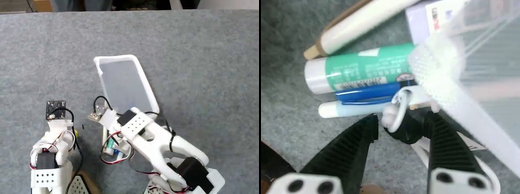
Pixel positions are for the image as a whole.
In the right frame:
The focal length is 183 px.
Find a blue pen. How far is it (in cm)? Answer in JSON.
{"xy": [366, 94], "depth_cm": 10.6}
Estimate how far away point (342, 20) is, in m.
0.091
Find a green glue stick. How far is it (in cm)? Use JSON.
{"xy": [362, 72], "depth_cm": 9.2}
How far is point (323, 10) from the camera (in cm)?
9.2
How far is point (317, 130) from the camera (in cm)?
13.8
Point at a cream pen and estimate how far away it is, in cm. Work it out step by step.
Pixel: (366, 24)
Opposite edges: (350, 8), (365, 33)
Apparent span = sqrt((365 - 350)**2 + (33 - 8)**2) = 29 px
True span ~ 1.4 cm
Depth = focal length * true span / apparent span = 183 * 1.4 / 29 = 8.8 cm
